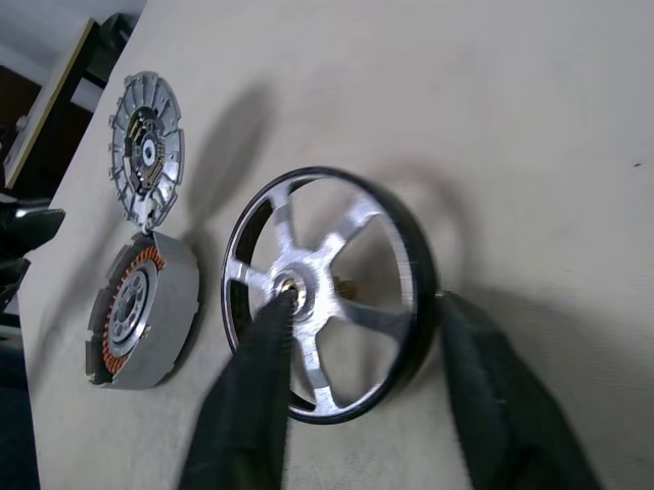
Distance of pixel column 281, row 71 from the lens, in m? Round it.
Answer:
Its depth is about 0.24 m.
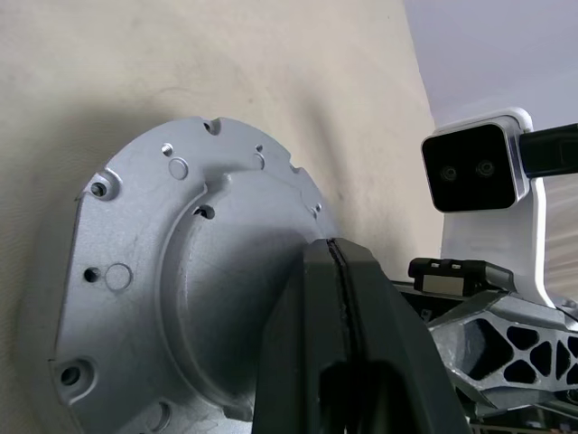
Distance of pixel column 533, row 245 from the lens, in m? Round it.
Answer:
Its depth is about 0.15 m.
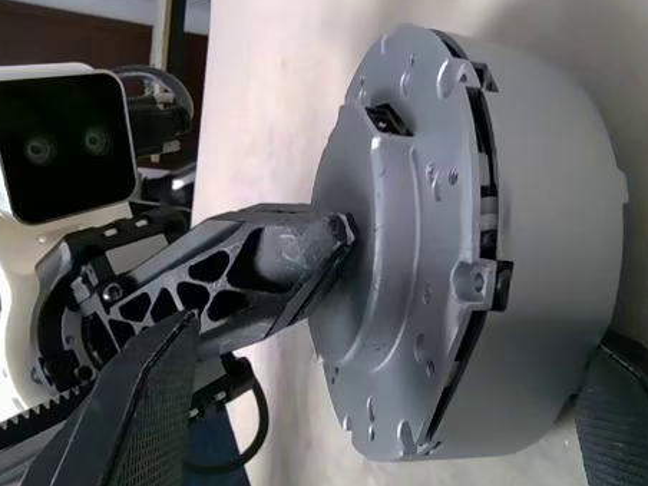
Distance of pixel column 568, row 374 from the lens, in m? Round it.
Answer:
Its depth is about 0.09 m.
